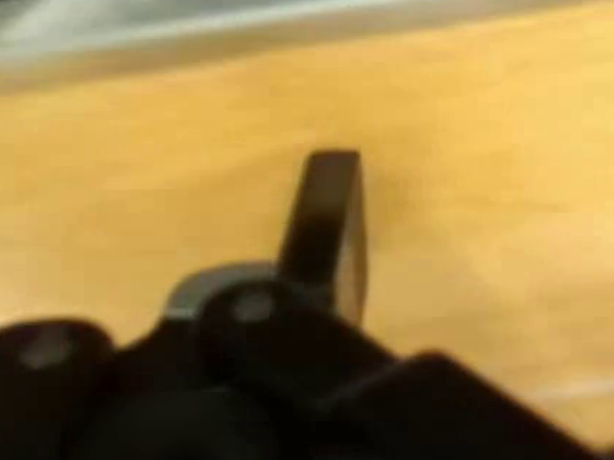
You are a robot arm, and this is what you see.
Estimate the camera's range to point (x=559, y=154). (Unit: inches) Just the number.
6.6

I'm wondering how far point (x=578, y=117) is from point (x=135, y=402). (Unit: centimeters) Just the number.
9.2

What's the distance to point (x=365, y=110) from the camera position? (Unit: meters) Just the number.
0.168

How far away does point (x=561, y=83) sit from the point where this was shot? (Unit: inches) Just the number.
6.5

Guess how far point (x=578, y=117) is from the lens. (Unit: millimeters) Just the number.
166

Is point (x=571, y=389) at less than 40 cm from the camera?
yes

